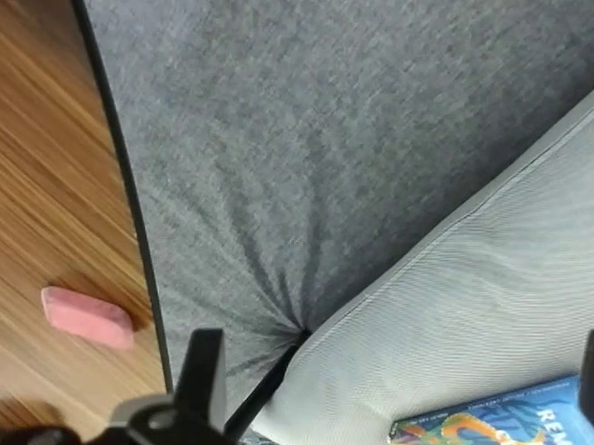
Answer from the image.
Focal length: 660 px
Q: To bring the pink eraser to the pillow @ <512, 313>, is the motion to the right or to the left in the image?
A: right
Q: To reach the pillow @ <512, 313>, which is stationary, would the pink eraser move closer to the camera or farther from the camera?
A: farther
